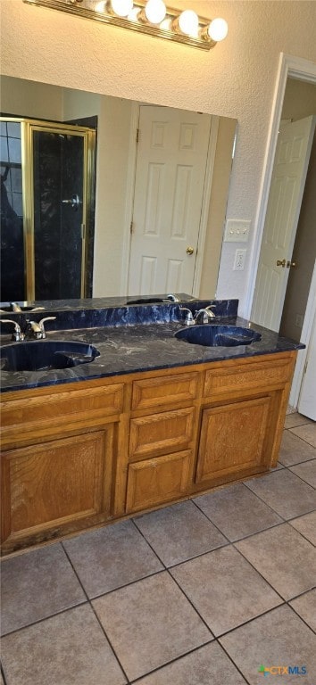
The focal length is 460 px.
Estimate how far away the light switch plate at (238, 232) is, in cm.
249.8
